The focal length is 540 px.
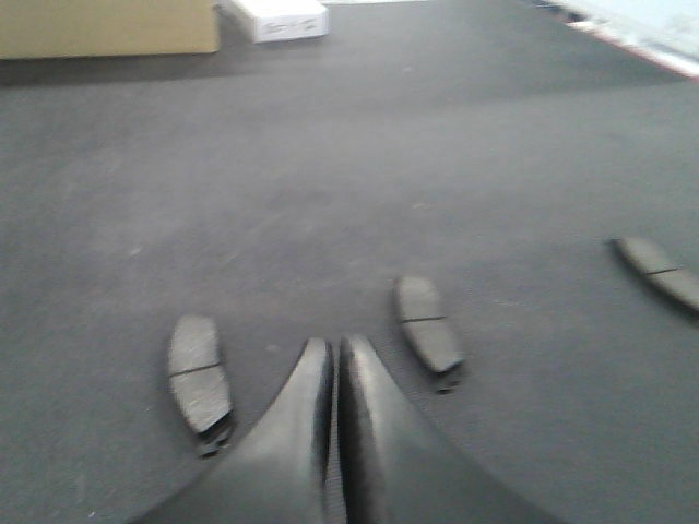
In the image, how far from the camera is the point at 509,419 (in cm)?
35.2

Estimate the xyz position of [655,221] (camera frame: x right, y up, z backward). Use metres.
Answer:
(0.322, 0.018, -0.547)

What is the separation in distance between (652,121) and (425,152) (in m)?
0.348

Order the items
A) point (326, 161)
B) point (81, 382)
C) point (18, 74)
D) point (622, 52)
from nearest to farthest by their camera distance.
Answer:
point (81, 382) < point (326, 161) < point (18, 74) < point (622, 52)

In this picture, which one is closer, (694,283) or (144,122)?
(694,283)

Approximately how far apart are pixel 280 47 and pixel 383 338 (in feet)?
2.367

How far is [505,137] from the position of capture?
2.298ft

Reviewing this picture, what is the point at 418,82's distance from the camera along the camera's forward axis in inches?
33.65

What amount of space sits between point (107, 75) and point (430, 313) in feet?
2.205

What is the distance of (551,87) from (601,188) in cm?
31.5

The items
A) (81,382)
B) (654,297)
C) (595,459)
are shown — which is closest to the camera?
(595,459)

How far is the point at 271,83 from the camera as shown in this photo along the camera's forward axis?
32.60 inches

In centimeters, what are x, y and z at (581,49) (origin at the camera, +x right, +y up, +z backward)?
(46.3, 35.6, -102.3)

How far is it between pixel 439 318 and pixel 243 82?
56.1 cm

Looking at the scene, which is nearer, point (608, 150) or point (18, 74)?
point (608, 150)

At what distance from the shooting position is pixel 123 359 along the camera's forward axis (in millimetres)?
381

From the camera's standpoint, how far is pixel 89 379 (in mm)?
367

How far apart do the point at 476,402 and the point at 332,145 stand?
1.270ft

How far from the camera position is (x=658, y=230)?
532 mm

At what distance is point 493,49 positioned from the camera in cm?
100.7

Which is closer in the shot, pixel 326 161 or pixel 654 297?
pixel 654 297

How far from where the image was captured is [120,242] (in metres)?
0.490

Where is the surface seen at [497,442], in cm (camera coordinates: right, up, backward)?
(10.1, -12.7, -33.8)
